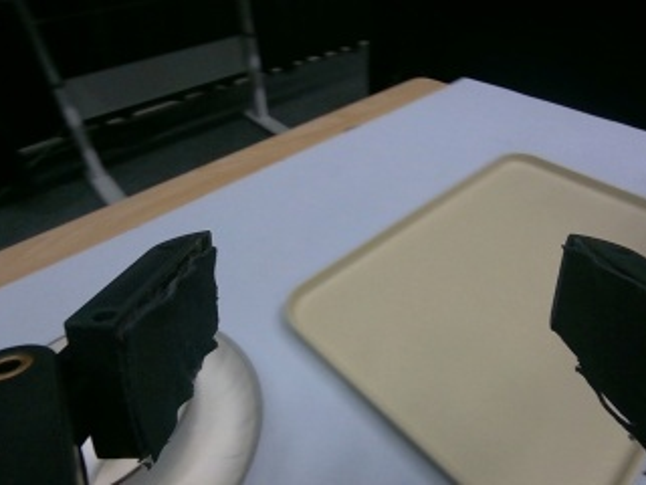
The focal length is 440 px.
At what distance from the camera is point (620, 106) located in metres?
0.851

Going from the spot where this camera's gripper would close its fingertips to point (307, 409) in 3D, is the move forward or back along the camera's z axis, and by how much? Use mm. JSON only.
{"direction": "forward", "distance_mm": 197}

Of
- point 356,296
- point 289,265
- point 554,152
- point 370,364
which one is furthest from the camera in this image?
point 554,152

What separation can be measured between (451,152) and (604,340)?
51.8cm

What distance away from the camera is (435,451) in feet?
0.906

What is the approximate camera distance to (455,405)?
30.2cm

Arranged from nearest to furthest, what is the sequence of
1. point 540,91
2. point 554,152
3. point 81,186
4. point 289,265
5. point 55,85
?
point 289,265 < point 554,152 < point 540,91 < point 55,85 < point 81,186

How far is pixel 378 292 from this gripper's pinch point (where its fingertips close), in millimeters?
279

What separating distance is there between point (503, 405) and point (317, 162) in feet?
1.219

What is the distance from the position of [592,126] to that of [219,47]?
162.2cm

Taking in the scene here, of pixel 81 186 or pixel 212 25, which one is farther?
pixel 212 25

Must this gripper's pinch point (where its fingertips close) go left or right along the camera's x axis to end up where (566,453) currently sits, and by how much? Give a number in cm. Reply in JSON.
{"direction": "right", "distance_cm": 14.0}

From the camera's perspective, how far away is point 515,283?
0.384m

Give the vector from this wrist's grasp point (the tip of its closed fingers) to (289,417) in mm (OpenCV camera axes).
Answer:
(-38, 114, 193)

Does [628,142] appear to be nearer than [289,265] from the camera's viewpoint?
No

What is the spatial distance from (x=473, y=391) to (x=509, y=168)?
317mm

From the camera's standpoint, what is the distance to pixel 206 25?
6.117 feet

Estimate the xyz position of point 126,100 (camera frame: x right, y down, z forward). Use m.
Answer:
(-0.756, -0.548, 1.722)

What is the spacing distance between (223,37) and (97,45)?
0.484 metres

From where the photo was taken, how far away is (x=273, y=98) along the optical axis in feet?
7.403

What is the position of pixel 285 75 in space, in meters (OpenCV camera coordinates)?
(-0.208, -0.941, 2.488)

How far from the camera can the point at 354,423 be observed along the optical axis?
0.982 feet

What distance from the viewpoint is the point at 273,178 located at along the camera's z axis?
0.545m

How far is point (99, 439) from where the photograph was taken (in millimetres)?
70

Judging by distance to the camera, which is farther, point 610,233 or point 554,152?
point 554,152

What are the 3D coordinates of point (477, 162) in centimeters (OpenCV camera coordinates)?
(19.6, -10.1, 54.6)

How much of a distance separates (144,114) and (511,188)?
6.796 ft
